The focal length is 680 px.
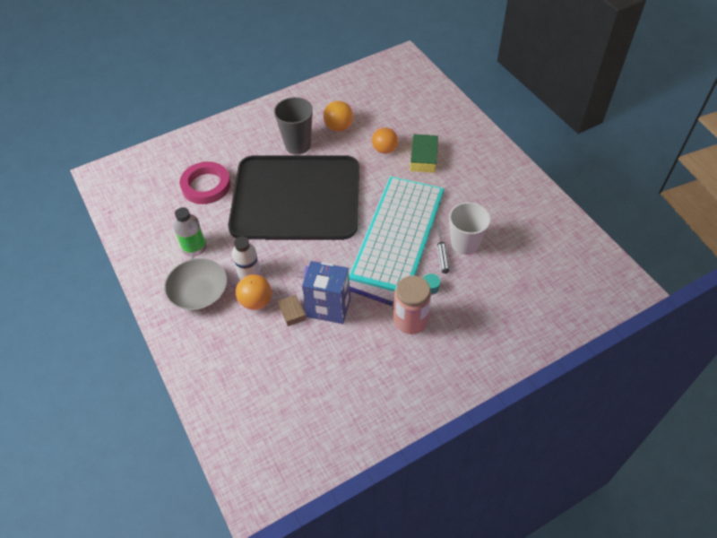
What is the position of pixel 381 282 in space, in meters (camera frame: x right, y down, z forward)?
(0.047, 0.029, 1.400)

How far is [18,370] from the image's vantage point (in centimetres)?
225.8

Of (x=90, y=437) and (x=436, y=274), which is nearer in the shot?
(x=436, y=274)

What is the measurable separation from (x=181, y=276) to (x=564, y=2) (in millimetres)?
1939

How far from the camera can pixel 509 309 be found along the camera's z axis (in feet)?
4.498

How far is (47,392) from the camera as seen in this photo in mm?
2210

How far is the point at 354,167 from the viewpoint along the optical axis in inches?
63.32

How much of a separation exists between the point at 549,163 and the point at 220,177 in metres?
1.611

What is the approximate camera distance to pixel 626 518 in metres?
1.935

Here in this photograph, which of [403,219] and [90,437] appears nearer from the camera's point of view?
[403,219]

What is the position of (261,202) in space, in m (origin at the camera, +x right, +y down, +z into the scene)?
(-0.223, -0.153, 1.551)

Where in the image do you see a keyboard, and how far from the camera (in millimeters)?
[397, 233], 1474 millimeters

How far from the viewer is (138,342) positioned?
231.0 cm

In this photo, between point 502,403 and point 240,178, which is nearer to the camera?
point 502,403

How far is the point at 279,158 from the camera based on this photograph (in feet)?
5.328

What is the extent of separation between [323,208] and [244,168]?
234 mm

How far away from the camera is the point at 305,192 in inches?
61.64

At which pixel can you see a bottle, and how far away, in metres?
(246,258), 1.363 metres

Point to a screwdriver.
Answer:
[443,254]

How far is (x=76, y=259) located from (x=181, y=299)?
1.324 meters
